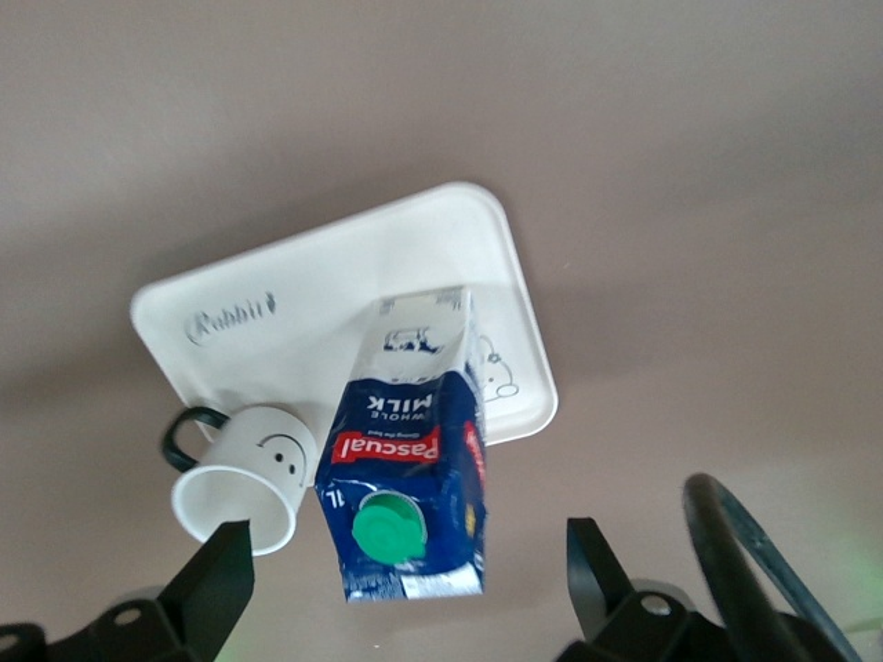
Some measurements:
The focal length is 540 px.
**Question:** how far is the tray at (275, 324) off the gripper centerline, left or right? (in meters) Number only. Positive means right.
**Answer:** -0.12

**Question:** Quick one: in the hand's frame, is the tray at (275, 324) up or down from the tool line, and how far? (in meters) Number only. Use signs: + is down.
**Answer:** -0.04

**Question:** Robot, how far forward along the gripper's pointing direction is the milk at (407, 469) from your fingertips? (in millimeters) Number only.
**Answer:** 74

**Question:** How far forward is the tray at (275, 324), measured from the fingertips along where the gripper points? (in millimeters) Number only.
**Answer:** 273

